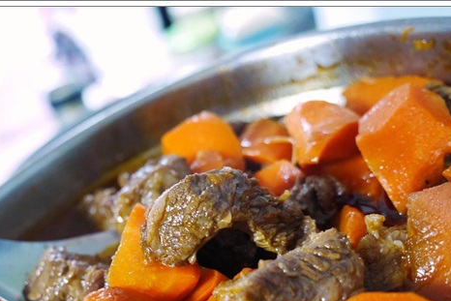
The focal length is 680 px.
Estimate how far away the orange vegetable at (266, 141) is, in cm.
32.2
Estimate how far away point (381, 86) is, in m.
0.313
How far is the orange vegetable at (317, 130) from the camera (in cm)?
30.0
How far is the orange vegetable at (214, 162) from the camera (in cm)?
31.2
